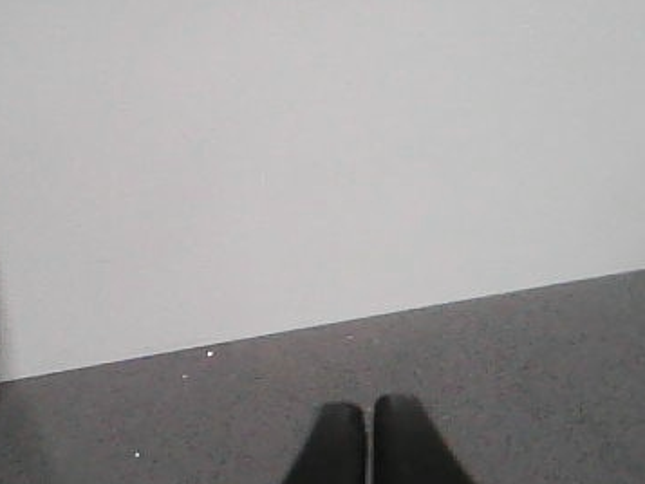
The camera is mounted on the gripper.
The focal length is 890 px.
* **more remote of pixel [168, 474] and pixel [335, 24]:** pixel [335, 24]
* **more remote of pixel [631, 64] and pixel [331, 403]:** pixel [631, 64]
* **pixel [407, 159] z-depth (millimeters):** 671
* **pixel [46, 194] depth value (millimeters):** 670
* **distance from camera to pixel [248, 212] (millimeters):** 678
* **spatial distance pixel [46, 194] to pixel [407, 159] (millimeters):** 267
